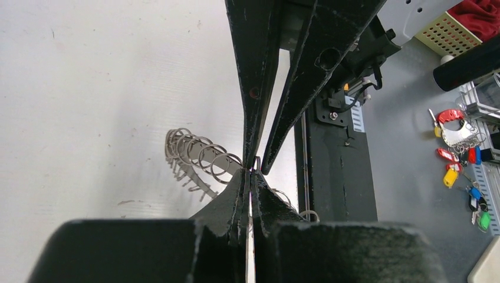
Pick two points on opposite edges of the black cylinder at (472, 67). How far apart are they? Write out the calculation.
Real size ≈ 6.5 cm
Opposite edges: (465, 53), (478, 77)
Size in the image = √((478 − 465)² + (77 − 53)²) = 27 px
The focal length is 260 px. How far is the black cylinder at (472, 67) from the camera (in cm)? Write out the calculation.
Distance from the camera = focal length × real size / size in the image = 260 × 6.5 / 27 = 62.6 cm
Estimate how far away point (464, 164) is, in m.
0.579
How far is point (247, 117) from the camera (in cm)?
13.4
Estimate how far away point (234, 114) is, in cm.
38.5
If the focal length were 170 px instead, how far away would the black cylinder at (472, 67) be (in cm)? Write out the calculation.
Distance from the camera = focal length × real size / size in the image = 170 × 6.5 / 27 = 40.9 cm
